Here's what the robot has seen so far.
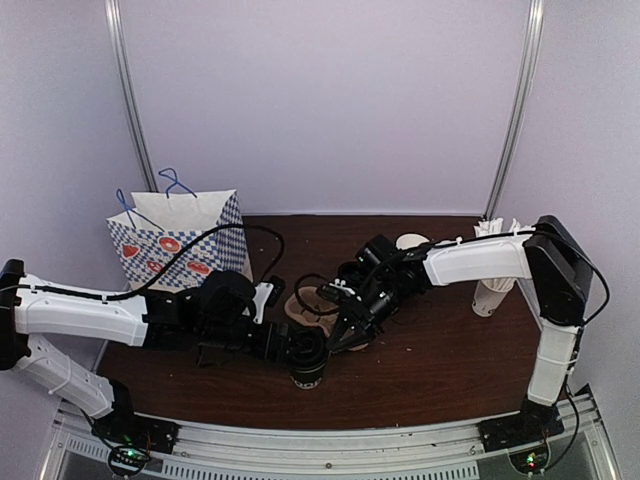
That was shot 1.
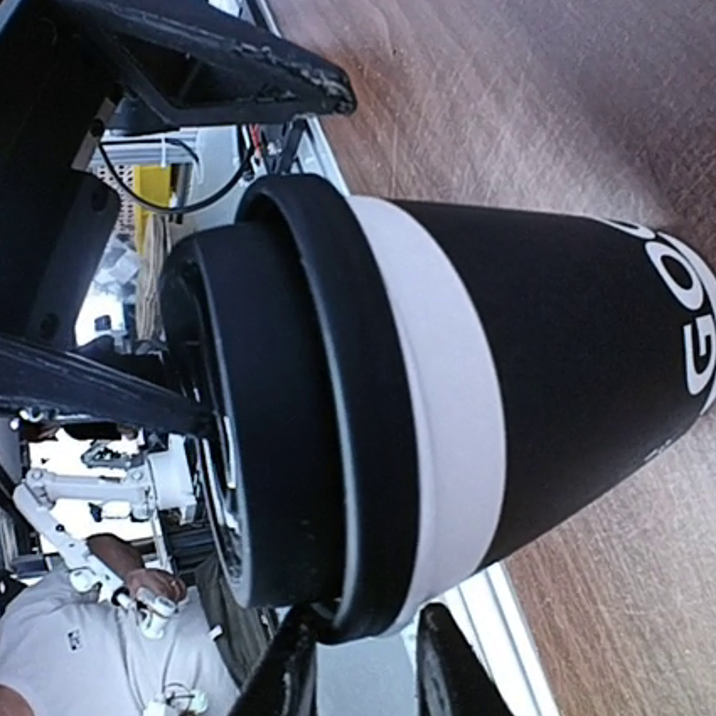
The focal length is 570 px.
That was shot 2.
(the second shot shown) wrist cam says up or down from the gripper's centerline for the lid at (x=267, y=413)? up
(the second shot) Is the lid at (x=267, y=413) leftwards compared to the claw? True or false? True
